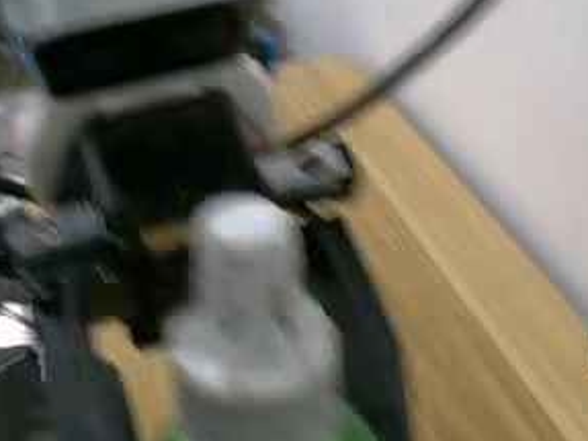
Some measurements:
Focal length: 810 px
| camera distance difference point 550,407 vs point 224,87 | 9.0 inches |
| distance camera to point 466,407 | 15.9 inches |
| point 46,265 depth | 6.7 inches |
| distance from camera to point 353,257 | 7.3 inches |
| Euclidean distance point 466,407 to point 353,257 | 9.7 inches |
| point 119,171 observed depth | 6.5 inches |
